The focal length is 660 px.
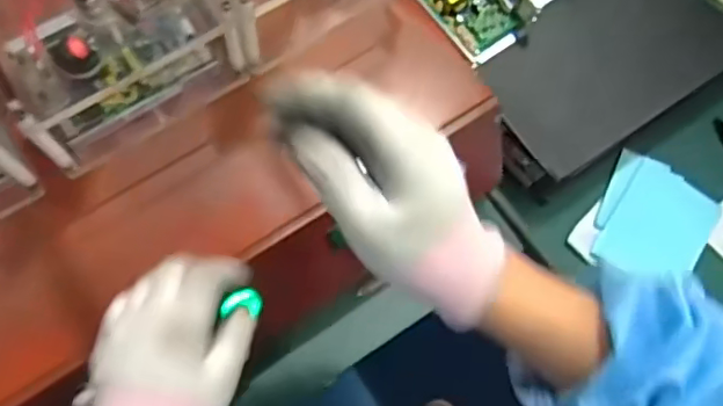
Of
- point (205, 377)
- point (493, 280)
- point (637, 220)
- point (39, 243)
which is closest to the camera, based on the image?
point (493, 280)

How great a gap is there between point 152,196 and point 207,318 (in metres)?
0.131

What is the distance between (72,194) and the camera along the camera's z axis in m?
0.475

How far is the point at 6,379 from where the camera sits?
44.9cm

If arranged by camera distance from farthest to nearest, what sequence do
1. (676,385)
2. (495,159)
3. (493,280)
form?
(495,159), (493,280), (676,385)

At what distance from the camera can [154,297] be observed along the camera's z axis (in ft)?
1.346

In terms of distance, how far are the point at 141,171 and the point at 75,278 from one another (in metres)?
0.092

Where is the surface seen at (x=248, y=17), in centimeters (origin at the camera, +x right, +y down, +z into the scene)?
(-7.3, -12.0, 41.6)

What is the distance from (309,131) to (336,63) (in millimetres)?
230

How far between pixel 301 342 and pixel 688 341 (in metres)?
0.366

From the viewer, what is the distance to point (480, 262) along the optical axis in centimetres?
33.6

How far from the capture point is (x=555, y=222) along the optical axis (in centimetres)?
67.7

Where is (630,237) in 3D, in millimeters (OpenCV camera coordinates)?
(265, 33, 663)

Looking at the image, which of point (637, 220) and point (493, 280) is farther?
point (637, 220)

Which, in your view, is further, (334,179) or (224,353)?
(224,353)

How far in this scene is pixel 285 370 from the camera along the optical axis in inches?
23.70

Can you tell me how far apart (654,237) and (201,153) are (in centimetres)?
45.4

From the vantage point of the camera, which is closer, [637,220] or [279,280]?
[279,280]

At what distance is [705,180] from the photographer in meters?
0.704

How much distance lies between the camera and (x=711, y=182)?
2.300ft

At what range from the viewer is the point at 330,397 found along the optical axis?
123.4 centimetres

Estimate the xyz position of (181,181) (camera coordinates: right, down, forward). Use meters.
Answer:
(-0.139, -0.017, 0.497)

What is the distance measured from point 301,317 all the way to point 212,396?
213 millimetres
